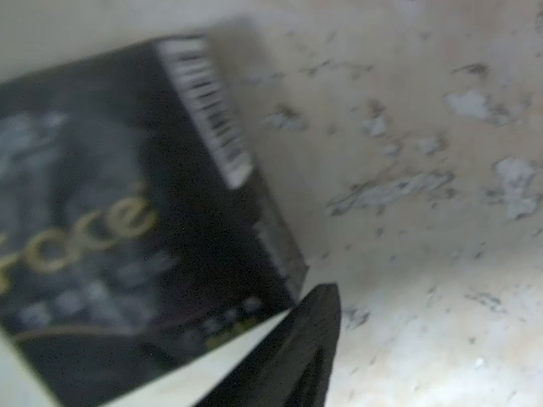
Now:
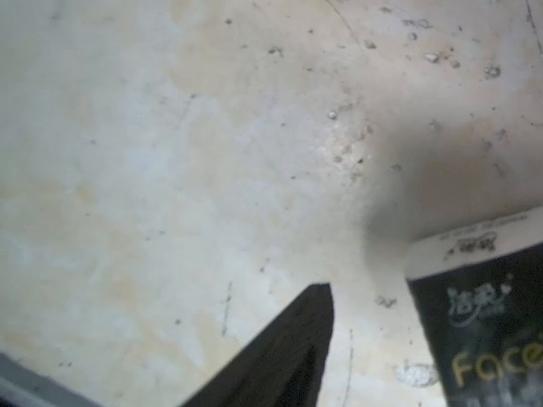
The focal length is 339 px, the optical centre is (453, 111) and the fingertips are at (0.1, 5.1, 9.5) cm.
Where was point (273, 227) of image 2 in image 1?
out of view
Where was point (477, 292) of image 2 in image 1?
out of view
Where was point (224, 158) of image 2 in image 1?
out of view
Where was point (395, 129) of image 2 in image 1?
out of view
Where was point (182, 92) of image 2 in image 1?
out of view
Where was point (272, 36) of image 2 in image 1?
out of view
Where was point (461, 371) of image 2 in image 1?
out of view
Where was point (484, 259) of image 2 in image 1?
[11, 79]
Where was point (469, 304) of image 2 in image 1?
out of view
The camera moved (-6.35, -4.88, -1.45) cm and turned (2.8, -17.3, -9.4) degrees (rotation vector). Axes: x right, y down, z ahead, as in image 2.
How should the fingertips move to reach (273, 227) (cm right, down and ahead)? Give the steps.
Same point in image 1: out of view, so can't triangulate
Estimated depth ≈ 11.4 cm
Right of the camera ≈ -6.1 cm
Down from the camera ≈ 3.7 cm
From the fingertips = (right, down, depth) − fingertips = (-6.1, 3.7, 11.4) − (0.1, 5.1, 9.5) = (-6.2, -1.4, 1.9) cm
If I closed now, would that point be between the fingertips? no
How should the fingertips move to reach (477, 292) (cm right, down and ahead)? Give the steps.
Same point in image 1: out of view, so can't triangulate
Estimated depth ≈ 9.2 cm
Right of the camera ≈ 0.7 cm
Down from the camera ≈ 4.6 cm
From the fingertips = (right, down, depth) − fingertips = (0.7, 4.6, 9.2) − (0.1, 5.1, 9.5) = (0.6, -0.5, -0.3) cm
If I closed now, would that point be between the fingertips? yes
